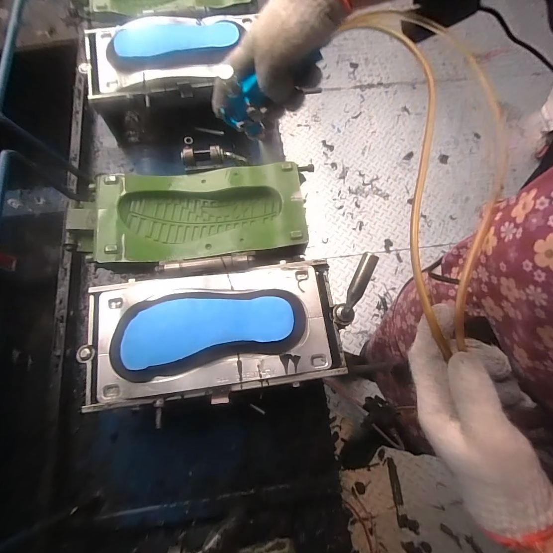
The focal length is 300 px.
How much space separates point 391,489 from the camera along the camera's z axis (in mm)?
1151

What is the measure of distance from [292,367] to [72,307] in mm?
484

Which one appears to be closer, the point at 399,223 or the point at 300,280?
the point at 300,280

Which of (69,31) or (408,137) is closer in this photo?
(69,31)

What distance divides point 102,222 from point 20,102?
116.0cm

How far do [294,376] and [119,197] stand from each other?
428mm

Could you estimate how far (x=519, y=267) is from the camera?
0.683 ft

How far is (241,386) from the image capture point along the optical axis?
0.452 metres

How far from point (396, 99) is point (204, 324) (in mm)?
1946

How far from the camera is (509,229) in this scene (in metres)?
0.220

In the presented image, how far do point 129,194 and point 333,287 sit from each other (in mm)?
1032

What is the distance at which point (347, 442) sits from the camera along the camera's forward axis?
120.8 centimetres

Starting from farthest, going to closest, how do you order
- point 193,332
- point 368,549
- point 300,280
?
point 368,549 > point 300,280 > point 193,332

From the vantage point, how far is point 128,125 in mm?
831

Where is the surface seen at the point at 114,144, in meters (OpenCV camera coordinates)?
(-0.425, -0.344, 0.795)

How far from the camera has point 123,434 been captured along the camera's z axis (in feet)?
1.865

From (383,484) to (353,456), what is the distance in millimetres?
140

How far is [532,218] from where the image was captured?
0.196m

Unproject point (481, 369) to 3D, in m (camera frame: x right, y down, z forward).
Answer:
(0.152, 0.069, 0.224)

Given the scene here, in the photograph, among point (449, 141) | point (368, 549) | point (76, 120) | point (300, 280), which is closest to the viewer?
point (300, 280)

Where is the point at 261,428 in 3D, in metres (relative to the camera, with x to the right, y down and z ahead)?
(-0.028, 0.295, 0.588)

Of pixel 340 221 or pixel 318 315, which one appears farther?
pixel 340 221

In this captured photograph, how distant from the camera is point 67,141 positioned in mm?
1366
